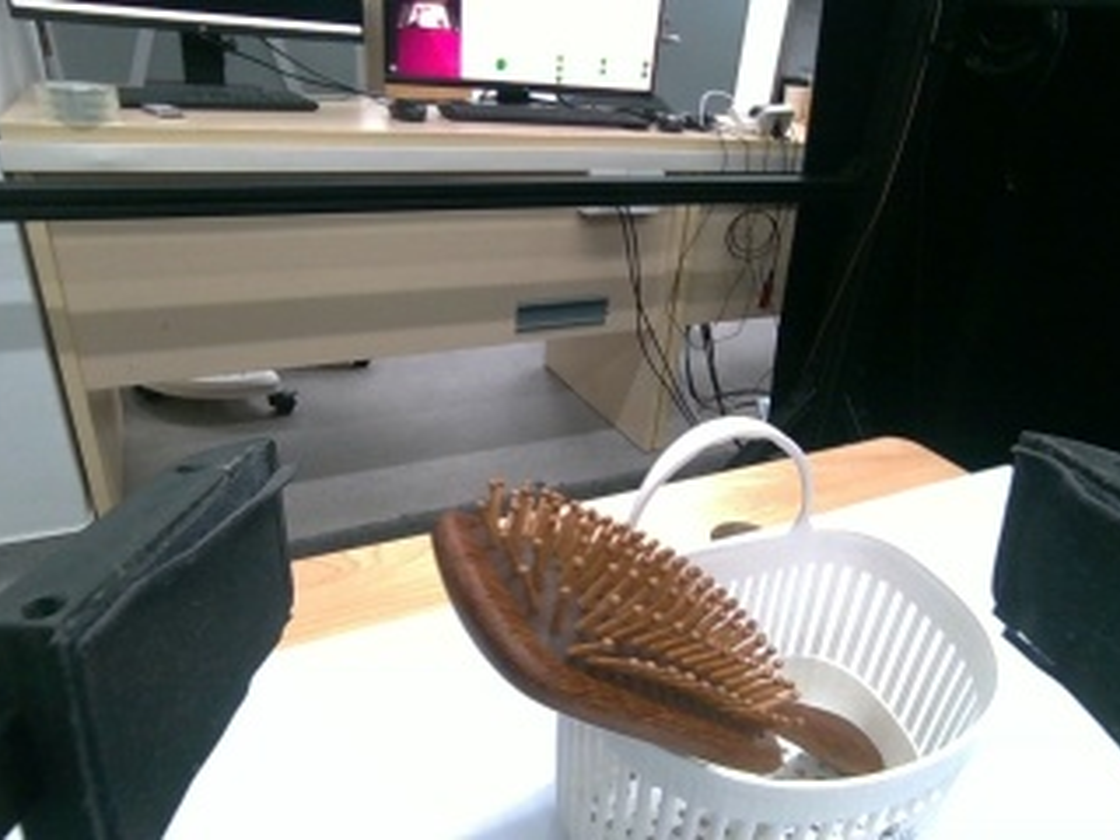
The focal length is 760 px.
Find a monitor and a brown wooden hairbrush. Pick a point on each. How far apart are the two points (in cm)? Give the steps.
Monitor: at (512, 47), depth ≈ 160.8 cm
Brown wooden hairbrush: at (607, 628), depth ≈ 19.3 cm
Difference across the image ≈ 85.4 cm
Depth difference = 160.8 - 19.3 = 141.5 cm
Straight-line distance = sqrt(difference across the image^2 + depth difference^2) = sqrt(85.4^2 + 141.5^2) = 165.3 cm
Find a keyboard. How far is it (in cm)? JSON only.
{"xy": [463, 113], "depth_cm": 149.6}
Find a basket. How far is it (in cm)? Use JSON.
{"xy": [876, 635], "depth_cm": 32.9}
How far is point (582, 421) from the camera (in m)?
1.948
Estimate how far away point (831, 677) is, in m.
0.348
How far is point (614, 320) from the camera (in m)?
1.645
